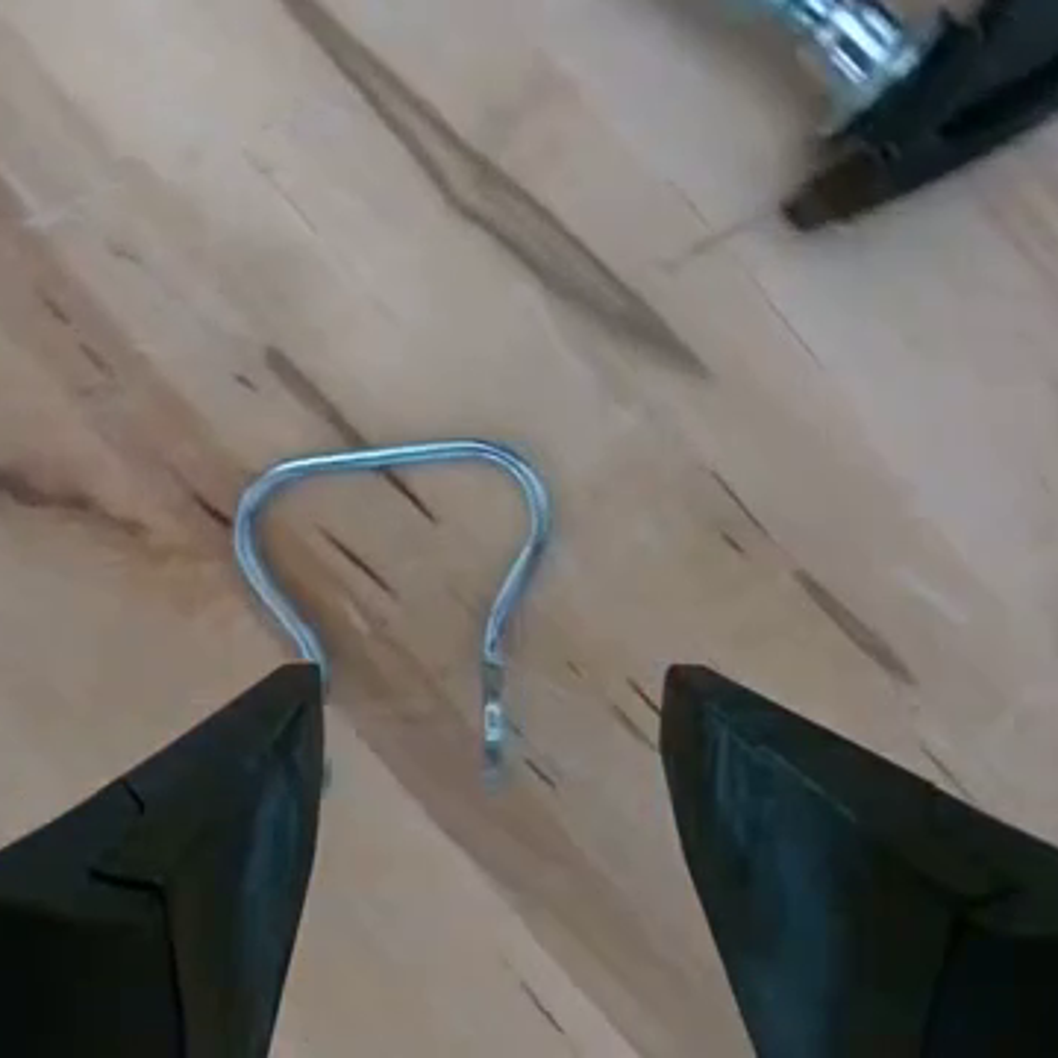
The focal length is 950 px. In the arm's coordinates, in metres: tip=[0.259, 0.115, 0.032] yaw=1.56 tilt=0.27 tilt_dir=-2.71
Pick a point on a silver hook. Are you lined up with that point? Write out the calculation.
Silver hook: pixel (492, 454)
Going straight down, the gripper lands at: (506, 625)
Offset right in the image ≈ -0.002 m
Offset up in the image ≈ 0.027 m
Image right, in the arm's axes = (cos(yaw), sin(yaw)) = (cos(1.56), sin(1.56)) = (0.011, 1.000)
Image up, in the arm's axes = (-sin(yaw), cos(yaw)) = (-1.000, 0.011)
Move = offset right * image right + offset up * image up = -0.002 * (0.011, 1.000) + 0.027 * (-1.000, 0.011) = (-0.027, -0.002) m
Goal = tip + move = (0.259, 0.115) + (-0.027, -0.002) = (0.232, 0.113) m
Distance to move = sqrt((-0.027)^2 + (-0.002)^2) = 0.027 m
Lined up (within 0.02 m)? 0.027 >= 0.02, so no
